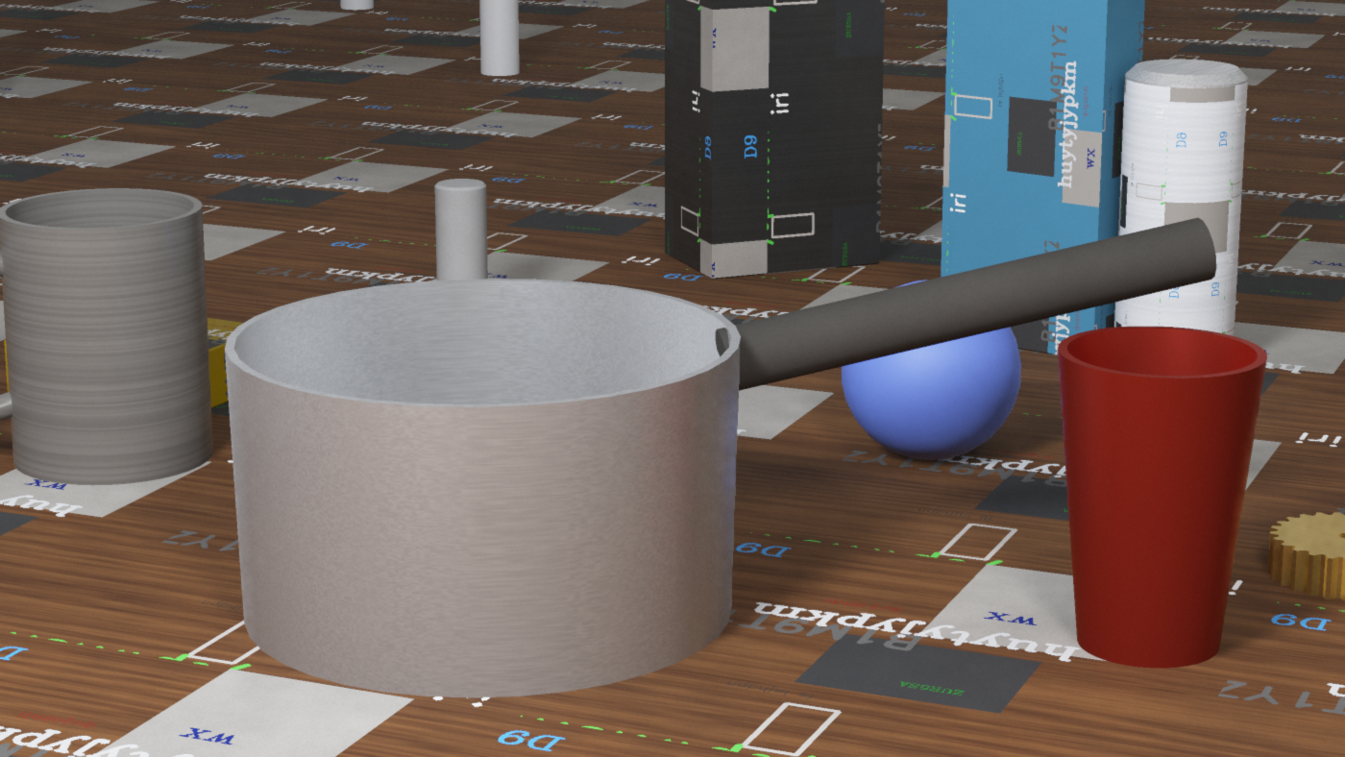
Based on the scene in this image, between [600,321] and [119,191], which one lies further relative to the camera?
[119,191]

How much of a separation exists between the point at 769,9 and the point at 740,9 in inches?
0.62

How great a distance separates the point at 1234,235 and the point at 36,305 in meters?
0.52

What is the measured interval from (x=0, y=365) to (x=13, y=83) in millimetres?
803

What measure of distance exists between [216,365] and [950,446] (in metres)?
0.32

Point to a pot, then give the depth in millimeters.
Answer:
(552, 489), 864 millimeters

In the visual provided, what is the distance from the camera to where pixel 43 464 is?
1.10 meters

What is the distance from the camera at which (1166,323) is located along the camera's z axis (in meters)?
1.24

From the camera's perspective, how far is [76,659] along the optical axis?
2.992ft

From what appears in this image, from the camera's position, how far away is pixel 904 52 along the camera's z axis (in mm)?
2165

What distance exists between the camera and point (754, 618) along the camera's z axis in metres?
0.95

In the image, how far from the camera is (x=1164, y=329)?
92.9 cm

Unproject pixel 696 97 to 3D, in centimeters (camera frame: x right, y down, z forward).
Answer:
(1.2, -14.2, 142.4)

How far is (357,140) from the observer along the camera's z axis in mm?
1804

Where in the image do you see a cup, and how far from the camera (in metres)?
[1156, 485], 0.882 metres

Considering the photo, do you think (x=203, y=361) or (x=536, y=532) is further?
(x=203, y=361)

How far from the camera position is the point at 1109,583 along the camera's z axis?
90.1 centimetres

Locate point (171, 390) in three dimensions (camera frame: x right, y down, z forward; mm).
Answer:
(-195, 5, 1097)
